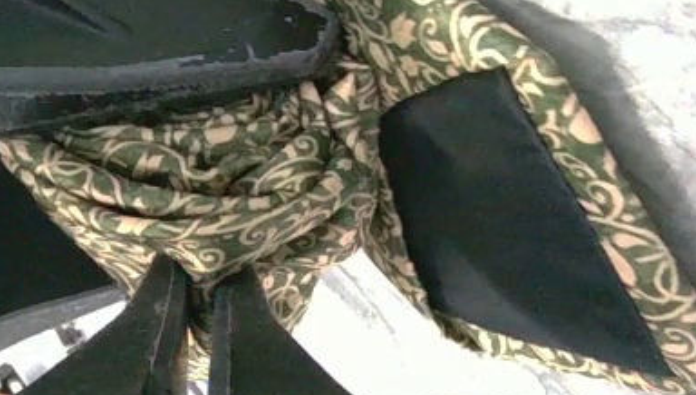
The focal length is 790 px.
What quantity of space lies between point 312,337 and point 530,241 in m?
0.140

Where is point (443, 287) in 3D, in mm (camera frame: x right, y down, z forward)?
(17, 17, 152)

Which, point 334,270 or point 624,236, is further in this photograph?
point 334,270

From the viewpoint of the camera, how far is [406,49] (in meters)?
0.120

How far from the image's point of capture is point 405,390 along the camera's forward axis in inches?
8.50

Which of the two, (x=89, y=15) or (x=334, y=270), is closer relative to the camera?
(x=89, y=15)

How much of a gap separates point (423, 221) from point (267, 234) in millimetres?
32

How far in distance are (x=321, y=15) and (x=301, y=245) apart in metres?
0.039

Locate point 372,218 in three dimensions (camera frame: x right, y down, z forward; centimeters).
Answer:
(0.4, 0.4, 15.9)

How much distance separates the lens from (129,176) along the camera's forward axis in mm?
125

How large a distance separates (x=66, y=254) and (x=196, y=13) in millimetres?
79

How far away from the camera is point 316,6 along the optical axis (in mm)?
131

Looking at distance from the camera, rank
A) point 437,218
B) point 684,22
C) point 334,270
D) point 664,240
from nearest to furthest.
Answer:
point 684,22 < point 664,240 < point 437,218 < point 334,270

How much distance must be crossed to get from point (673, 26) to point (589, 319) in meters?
0.047

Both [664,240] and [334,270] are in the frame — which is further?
[334,270]

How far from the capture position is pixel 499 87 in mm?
109

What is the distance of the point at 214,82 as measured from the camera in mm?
121

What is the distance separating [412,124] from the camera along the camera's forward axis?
13.1cm

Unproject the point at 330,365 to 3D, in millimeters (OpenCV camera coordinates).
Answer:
(-6, 53, 254)

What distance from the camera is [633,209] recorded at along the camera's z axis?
0.350 feet

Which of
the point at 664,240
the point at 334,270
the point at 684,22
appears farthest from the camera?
the point at 334,270

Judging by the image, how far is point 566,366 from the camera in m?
0.137

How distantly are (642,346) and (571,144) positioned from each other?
3.2cm
